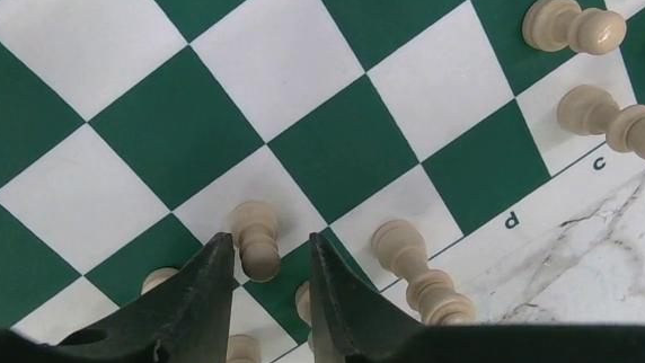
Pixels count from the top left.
To be in line with the upright cream pawn, the fingertips should slide 0.4 centimeters left.
